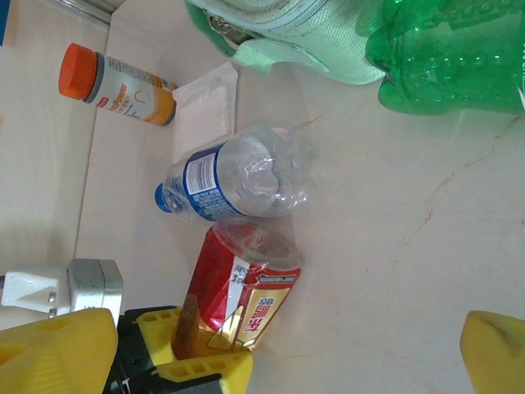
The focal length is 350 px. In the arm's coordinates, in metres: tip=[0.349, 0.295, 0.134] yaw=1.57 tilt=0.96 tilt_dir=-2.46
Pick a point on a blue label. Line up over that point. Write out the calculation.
Blue label: pixel (203, 190)
Going straight down, the gripper lands at: (441, 305)
Gap right in the image ~ -0.131 m
Gap up in the image ~ 0.071 m
Image right, in the arm's axes = (cos(yaw), sin(yaw)) = (cos(1.57), sin(1.57)) = (0.001, 1.000)
Image up, in the arm's axes = (-sin(yaw), cos(yaw)) = (-1.000, 0.001)
Move = gap right * image right + gap up * image up = -0.131 * (0.001, 1.000) + 0.071 * (-1.000, 0.001) = (-0.071, -0.131) m
Target = tip + move = (0.349, 0.295) + (-0.071, -0.131) = (0.278, 0.164) m
Length of the move = sqrt((-0.071)**2 + (-0.131)**2) = 0.149 m
Lined up before the move (within 0.02 m)? 0.149 >= 0.02, so no
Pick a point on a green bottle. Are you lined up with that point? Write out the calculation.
Green bottle: pixel (453, 47)
Going straight down, the gripper lands at: (441, 305)
Gap right in the image ~ 0.032 m
Gap up in the image ~ 0.105 m
Image right, in the arm's axes = (cos(yaw), sin(yaw)) = (cos(1.57), sin(1.57)) = (0.001, 1.000)
Image up, in the arm's axes = (-sin(yaw), cos(yaw)) = (-1.000, 0.001)
Move = gap right * image right + gap up * image up = 0.032 * (0.001, 1.000) + 0.105 * (-1.000, 0.001) = (-0.105, 0.032) m
Target = tip + move = (0.349, 0.295) + (-0.105, 0.032) = (0.244, 0.327) m
Length of the move = sqrt((-0.105)**2 + 0.032**2) = 0.110 m
Lined up (within 0.02 m)? 0.110 >= 0.02, so no
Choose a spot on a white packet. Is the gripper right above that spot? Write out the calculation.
White packet: pixel (205, 116)
Going straight down, the gripper lands at: (441, 305)
Gap right in the image ~ -0.206 m
Gap up in the image ~ 0.169 m
Image right, in the arm's axes = (cos(yaw), sin(yaw)) = (cos(1.57), sin(1.57)) = (0.001, 1.000)
Image up, in the arm's axes = (-sin(yaw), cos(yaw)) = (-1.000, 0.001)
Move = gap right * image right + gap up * image up = -0.206 * (0.001, 1.000) + 0.169 * (-1.000, 0.001) = (-0.169, -0.206) m
Target = tip + move = (0.349, 0.295) + (-0.169, -0.206) = (0.180, 0.089) m
Length of the move = sqrt((-0.169)**2 + (-0.206)**2) = 0.266 m
Lined up (within 0.02 m)? 0.266 >= 0.02, so no
